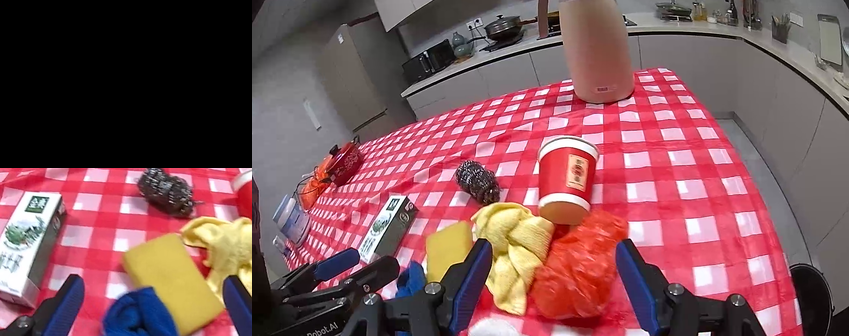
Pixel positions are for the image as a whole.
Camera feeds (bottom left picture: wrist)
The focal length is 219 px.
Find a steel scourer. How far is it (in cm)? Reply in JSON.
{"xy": [165, 191], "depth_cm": 25.3}
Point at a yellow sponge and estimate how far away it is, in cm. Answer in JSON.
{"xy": [172, 280], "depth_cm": 19.4}
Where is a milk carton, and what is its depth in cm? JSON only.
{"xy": [26, 248], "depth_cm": 18.6}
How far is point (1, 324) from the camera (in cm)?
16.4
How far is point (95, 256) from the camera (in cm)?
22.8
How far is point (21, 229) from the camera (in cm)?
20.0
